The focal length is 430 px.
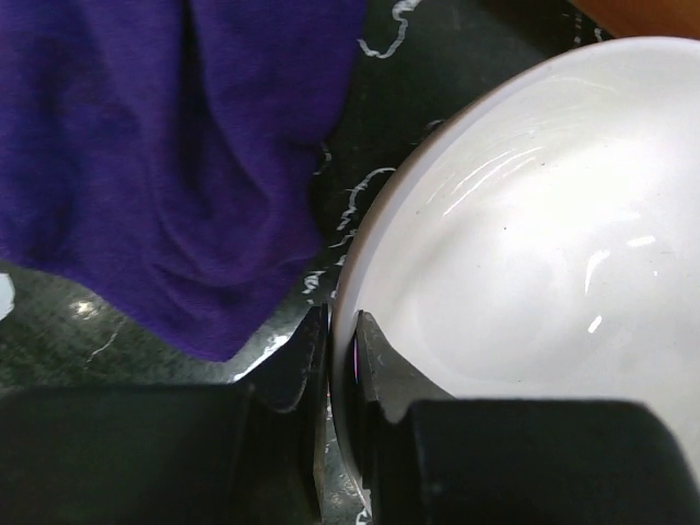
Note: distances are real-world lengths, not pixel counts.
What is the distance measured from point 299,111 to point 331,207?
0.155 ft

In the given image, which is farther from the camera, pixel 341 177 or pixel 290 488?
pixel 341 177

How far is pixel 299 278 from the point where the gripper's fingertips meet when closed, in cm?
6.5

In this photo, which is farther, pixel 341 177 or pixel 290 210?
pixel 341 177

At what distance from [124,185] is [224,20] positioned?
0.081m

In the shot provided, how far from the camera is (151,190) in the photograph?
17.6 centimetres

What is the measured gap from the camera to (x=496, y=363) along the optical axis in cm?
19.2

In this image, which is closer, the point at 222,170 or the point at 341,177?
the point at 222,170

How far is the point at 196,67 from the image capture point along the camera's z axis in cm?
16.3

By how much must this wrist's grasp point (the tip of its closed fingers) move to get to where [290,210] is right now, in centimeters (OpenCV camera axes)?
(-2.1, -4.0, 1.1)

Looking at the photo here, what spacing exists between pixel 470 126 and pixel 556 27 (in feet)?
0.419

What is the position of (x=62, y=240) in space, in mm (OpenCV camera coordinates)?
(-125, -11, 182)

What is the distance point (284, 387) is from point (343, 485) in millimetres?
183

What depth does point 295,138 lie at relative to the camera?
17.0 cm

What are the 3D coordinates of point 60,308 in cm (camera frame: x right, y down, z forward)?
(-13.6, 2.0, 19.7)

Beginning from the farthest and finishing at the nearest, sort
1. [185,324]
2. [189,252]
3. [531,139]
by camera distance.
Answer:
[185,324]
[189,252]
[531,139]

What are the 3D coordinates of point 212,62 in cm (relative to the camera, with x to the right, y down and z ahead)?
(-5.3, -7.8, 16.1)

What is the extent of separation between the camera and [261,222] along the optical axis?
0.164 meters

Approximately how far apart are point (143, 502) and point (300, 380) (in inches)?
2.23

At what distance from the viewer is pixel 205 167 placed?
178mm

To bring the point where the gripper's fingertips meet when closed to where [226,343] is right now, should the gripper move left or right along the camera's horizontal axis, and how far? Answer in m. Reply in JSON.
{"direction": "left", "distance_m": 0.055}

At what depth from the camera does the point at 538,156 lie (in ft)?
0.508

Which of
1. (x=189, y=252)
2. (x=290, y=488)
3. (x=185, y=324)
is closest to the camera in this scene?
(x=290, y=488)

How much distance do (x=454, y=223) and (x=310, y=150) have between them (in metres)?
0.067

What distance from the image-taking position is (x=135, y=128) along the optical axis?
0.574ft

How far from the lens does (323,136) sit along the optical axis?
0.603 ft

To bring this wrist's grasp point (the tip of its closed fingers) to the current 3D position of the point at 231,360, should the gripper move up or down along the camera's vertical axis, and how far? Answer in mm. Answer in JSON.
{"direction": "down", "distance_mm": 27}
